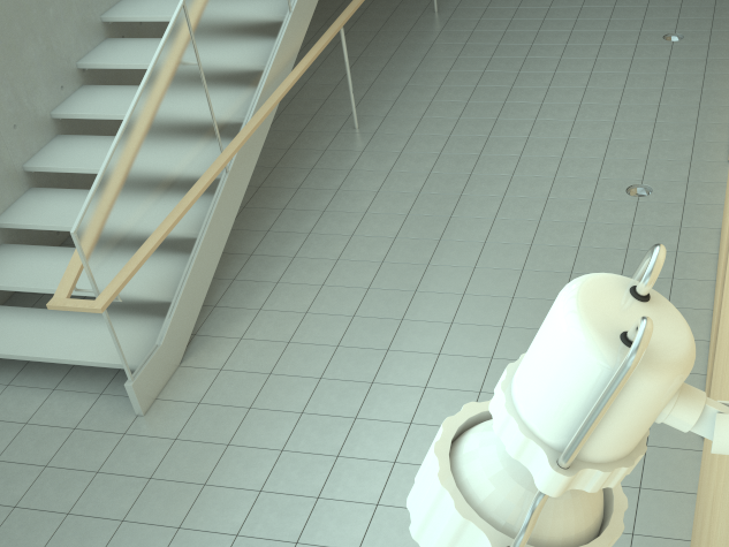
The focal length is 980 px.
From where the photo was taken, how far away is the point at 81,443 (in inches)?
222

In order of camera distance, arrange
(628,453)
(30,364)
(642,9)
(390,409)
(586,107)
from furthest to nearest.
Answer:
1. (642,9)
2. (586,107)
3. (30,364)
4. (390,409)
5. (628,453)

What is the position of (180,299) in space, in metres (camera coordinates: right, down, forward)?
(-1.11, 0.18, 6.18)

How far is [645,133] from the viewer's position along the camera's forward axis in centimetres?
801

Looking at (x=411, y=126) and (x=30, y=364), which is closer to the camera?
(x=30, y=364)

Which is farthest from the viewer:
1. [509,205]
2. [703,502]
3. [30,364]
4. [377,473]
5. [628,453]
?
[509,205]

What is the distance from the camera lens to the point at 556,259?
6.62 metres

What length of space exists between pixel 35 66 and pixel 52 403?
103 inches

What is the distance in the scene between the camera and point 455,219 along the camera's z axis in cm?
725

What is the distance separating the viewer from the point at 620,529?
512mm

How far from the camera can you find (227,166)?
6.79 meters

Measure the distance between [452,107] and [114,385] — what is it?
4.14 meters

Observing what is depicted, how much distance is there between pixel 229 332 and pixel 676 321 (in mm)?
6040

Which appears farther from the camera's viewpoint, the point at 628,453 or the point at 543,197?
the point at 543,197

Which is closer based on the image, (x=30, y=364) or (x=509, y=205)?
(x=30, y=364)

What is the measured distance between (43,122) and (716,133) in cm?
499

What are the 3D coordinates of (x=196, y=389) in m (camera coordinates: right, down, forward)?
(-1.00, 0.69, 5.93)

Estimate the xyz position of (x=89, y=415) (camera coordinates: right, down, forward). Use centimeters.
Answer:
(-161, 83, 586)

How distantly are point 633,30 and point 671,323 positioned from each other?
9935mm

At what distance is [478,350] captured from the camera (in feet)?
19.3

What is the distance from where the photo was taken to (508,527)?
1.62 feet

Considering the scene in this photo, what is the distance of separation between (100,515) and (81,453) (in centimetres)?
56

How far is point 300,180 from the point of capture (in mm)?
8081
